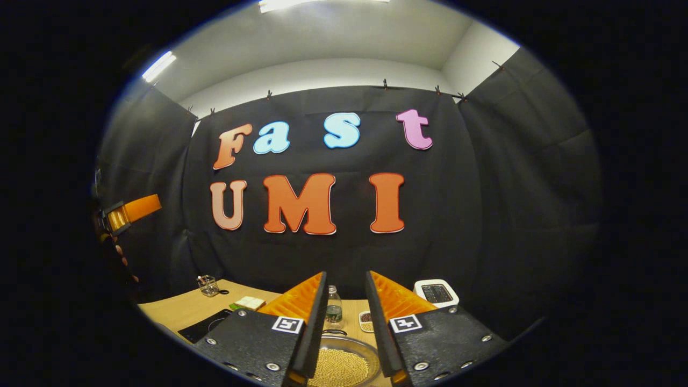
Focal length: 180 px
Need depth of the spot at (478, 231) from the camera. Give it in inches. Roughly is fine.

around 26 in

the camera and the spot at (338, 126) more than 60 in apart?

no

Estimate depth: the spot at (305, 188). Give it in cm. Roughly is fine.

around 72 cm

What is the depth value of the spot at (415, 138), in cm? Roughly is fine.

around 68 cm

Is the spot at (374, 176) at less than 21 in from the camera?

no

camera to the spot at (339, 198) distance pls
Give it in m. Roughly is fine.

around 0.71 m

